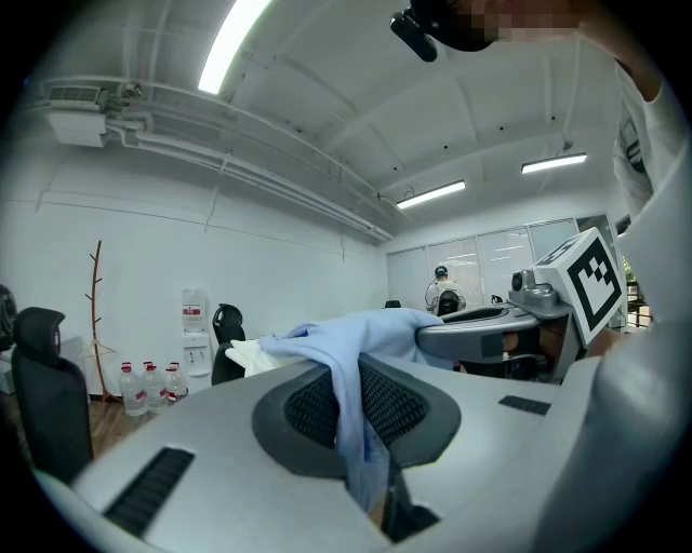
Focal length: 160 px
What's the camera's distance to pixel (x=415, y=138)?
207.8cm
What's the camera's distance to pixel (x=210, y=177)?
156.9cm
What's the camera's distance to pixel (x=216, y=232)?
164.8cm
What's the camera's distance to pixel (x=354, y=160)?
263.7cm
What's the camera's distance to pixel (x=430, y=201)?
336.3cm
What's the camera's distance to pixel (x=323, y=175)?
285.3cm
